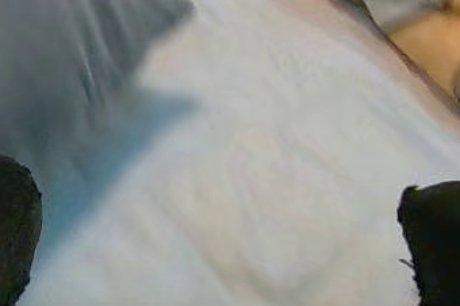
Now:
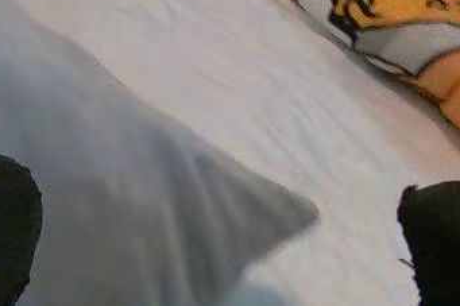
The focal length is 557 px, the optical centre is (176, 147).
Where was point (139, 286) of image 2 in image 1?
[67, 31]
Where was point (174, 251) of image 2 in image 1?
[89, 14]
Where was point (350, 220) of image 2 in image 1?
[240, 50]
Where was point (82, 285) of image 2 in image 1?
[28, 23]
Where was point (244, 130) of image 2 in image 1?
hidden
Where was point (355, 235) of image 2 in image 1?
[245, 58]
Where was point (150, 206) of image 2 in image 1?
out of view
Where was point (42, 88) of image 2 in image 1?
out of view
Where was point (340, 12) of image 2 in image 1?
out of view
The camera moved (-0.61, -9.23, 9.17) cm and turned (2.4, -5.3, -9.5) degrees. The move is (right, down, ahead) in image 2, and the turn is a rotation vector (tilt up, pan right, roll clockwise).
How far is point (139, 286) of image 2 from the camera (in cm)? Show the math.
Same point in image 1: (67, 31)
Lens distortion: small
With the camera's turn undone = (67, 31) rotated by (-2.4, 5.3, 9.5) degrees = (138, 44)
Parallax in y = 44 - 286 = -242 px
Pixels from centre = 44 - 147 = -103 px
Depth = (focal length × move down - pixels from centre × move ahead) / parallax = (557 × (-9.23) - (-103) × 9.17) / (-242) = (-5141.11 - (-944.51)) / (-242) = -4196.6 / (-242) = 17.3 cm
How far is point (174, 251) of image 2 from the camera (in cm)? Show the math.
Same point in image 1: (89, 14)
Lens distortion: small
With the camera's turn undone = (89, 14) rotated by (-2.4, 5.3, 9.5) degrees = (162, 31)
Parallax in y = 31 - 251 = -220 px
Pixels from centre = 31 - 147 = -116 px
Depth = (focal length × move down - pixels from centre × move ahead) / parallax = (557 × (-9.23) - (-116) × 9.17) / (-220) = (-5141.11 - (-1063.72)) / (-220) = -4077.39 / (-220) = 18.5 cm
